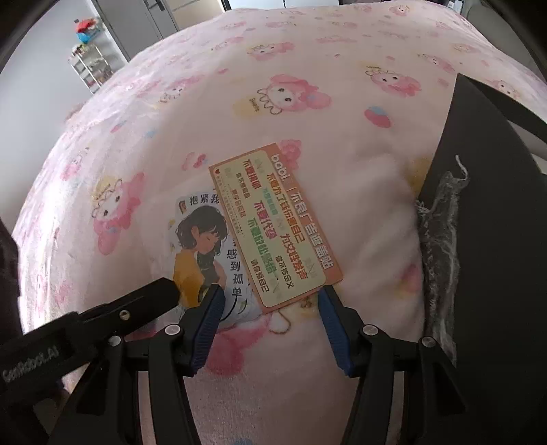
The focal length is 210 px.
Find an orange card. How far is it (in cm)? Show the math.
Pixel: (273, 222)
Edges: (235, 243), (310, 208)
Size in pixels = √((310 - 235)² + (243 - 208)²) = 83 px
Physical size ≈ 5.0 cm
Distance = focal length · physical size / size in pixels = 210 · 5.0 / 83 = 12.7 cm
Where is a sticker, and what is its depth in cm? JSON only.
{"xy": [201, 246], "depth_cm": 13.0}
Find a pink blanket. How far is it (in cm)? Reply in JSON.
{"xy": [342, 62], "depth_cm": 20.8}
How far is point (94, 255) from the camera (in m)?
0.145
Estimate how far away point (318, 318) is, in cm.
10.2
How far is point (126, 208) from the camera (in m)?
0.160
